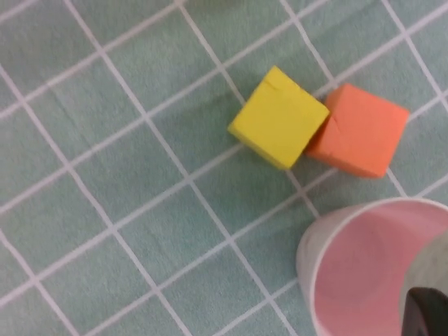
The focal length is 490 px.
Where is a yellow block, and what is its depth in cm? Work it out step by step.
Location: (281, 117)
Edge pixels: (256, 151), (302, 89)
Size in the image = √((302 − 256)² + (151 − 89)²) = 77 px
Physical size ≈ 3.8 cm
Depth = focal length × physical size / size in the image = 490 × 3.8 / 77 = 24.2 cm
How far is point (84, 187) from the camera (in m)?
0.273
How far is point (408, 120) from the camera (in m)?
0.296
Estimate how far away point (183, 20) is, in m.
0.280
